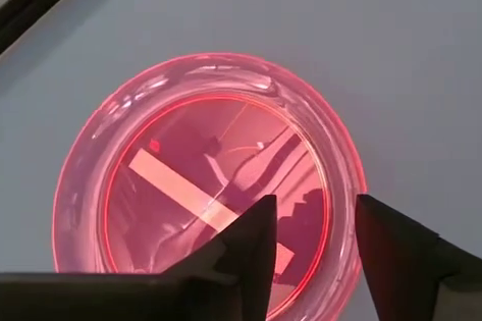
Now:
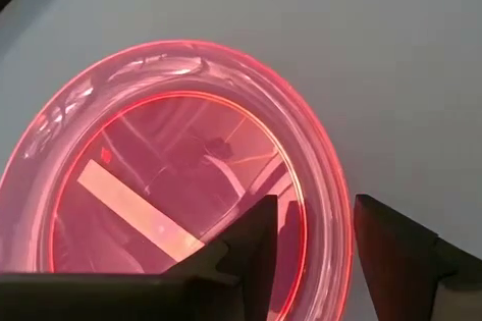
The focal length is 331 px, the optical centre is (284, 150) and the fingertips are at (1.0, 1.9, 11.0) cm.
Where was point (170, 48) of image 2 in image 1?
[214, 60]
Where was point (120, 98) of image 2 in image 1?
[168, 98]
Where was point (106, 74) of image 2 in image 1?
[157, 79]
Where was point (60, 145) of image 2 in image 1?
[117, 134]
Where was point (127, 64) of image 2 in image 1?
[175, 71]
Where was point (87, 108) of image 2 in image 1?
[139, 106]
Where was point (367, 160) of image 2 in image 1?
[381, 156]
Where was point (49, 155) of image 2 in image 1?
[108, 142]
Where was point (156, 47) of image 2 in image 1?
[201, 59]
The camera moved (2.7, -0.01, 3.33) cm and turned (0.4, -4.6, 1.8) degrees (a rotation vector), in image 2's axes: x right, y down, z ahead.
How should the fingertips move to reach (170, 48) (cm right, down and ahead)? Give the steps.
Match in image 1: (214, 60)
Lens distortion: small
Without the rotation = (214, 60) rotated by (-0.4, 4.6, -1.8) degrees = (239, 65)
Shift in x = 239 − 170 = 69 px
Pixels from centre = 239 − 284 = -45 px
Depth = (focal length × move right − pixels from centre × move ahead) ÷ shift = (331 × 2.7 − (-45) × 3.33) ÷ 69 = (893.7 − (-149.85)) ÷ 69 = 1043.55 ÷ 69 = 15.1 cm
Right of the camera = (x − centre x) × depth ÷ focal length = (170 − 284) × 15.1 ÷ 331 = -5.2 cm
Down from the camera = (y − centre y) × depth ÷ focal length = (48 − 150) × 15.1 ÷ 331 = -4.7 cm
Offset = (right, down, depth) − fingertips = (-5.2, -4.7, 15.1) − (1.0, 1.9, 11.0) = (-6.2, -6.6, 4.1) cm
Would the fingertips close on that exact spot? no
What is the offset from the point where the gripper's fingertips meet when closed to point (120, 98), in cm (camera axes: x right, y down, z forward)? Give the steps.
Match in image 1: (168, 98)
Lens distortion: small
Without the rotation = (168, 98) rotated by (-0.4, 4.6, -1.8) degrees = (196, 105)
Shift in x = 196 − 120 = 76 px
Pixels from centre = 196 − 284 = -88 px
Depth = (focal length × move right − pixels from centre × move ahead) ÷ shift = (331 × 2.7 − (-88) × 3.33) ÷ 76 = (893.7 − (-293.04)) ÷ 76 = 1186.74 ÷ 76 = 15.6 cm
Right of the camera = (x − centre x) × depth ÷ focal length = (120 − 284) × 15.6 ÷ 331 = -7.7 cm
Down from the camera = (y − centre y) × depth ÷ focal length = (98 − 150) × 15.6 ÷ 331 = -2.5 cm
Offset = (right, down, depth) − fingertips = (-7.7, -2.5, 15.6) − (1.0, 1.9, 11.0) = (-8.7, -4.4, 4.6) cm
Would the fingertips close on that exact spot? no
